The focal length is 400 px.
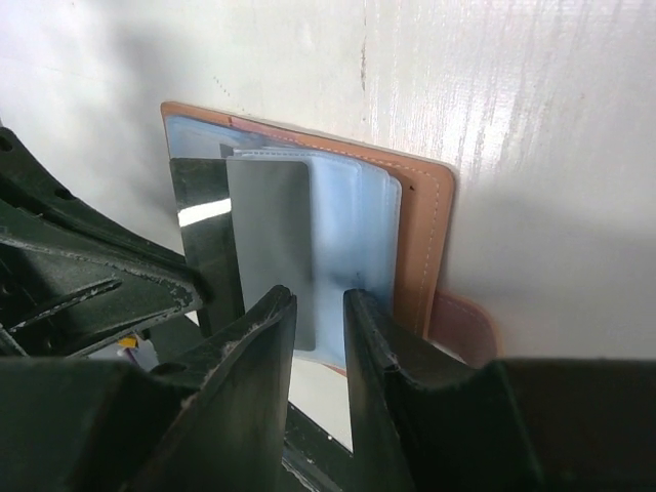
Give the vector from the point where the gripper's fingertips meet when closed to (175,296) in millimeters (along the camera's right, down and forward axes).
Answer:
(-60, 4, 20)

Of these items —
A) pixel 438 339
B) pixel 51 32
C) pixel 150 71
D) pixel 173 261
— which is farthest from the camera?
pixel 51 32

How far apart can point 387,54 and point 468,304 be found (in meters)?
0.078

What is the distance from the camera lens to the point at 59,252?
6.18 inches

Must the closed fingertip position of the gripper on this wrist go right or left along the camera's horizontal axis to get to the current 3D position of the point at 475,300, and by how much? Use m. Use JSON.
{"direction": "right", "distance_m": 0.048}

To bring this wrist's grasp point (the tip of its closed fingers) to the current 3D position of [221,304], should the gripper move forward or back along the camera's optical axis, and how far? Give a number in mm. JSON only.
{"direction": "forward", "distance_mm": 31}

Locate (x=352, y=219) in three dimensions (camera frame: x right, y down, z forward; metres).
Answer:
(0.009, -0.008, 0.137)

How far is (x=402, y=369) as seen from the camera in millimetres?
71

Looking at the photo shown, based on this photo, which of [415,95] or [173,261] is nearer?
[415,95]

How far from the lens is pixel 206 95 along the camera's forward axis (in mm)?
178

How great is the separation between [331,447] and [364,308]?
0.500 ft

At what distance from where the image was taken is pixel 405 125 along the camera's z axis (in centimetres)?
11.6

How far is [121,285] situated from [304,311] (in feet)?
0.255

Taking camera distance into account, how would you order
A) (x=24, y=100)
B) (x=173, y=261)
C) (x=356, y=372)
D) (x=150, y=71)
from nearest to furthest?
(x=356, y=372)
(x=173, y=261)
(x=150, y=71)
(x=24, y=100)

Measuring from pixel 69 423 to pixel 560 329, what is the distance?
11.4cm

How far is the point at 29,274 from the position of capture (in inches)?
6.59

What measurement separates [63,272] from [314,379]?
12.8 cm

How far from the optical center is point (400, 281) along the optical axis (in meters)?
0.137

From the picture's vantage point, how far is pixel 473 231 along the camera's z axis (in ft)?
0.375

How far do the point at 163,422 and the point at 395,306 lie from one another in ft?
0.366

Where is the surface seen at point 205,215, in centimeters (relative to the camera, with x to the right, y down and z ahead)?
(-5.1, -1.2, 17.1)

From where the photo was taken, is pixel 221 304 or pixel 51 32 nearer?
pixel 221 304

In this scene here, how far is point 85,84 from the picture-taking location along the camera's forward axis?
268mm

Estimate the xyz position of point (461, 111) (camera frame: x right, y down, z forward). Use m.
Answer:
(0.035, -0.034, 0.103)

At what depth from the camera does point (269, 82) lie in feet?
0.484

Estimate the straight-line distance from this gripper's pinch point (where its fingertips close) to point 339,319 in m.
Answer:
0.020

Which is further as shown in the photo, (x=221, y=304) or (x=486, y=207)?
(x=221, y=304)
